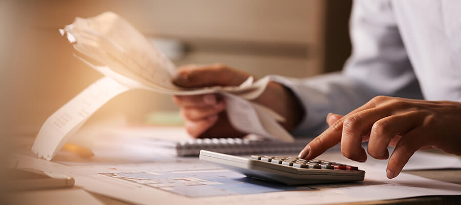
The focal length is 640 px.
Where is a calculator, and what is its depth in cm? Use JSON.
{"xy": [286, 168], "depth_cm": 54.3}
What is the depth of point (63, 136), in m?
0.661
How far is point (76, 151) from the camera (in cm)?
73.6
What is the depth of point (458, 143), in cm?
61.1
